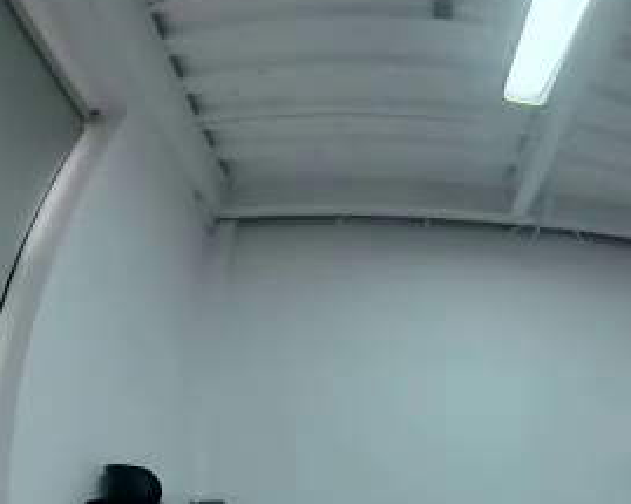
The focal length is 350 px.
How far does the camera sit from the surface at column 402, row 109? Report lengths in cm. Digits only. 194.8
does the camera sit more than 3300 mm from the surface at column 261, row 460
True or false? false
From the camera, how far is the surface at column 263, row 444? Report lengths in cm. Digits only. 177.2
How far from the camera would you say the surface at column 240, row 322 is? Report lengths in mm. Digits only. 2212
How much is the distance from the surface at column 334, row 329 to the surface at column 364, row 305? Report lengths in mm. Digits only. 230
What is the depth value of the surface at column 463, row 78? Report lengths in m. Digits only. 1.708
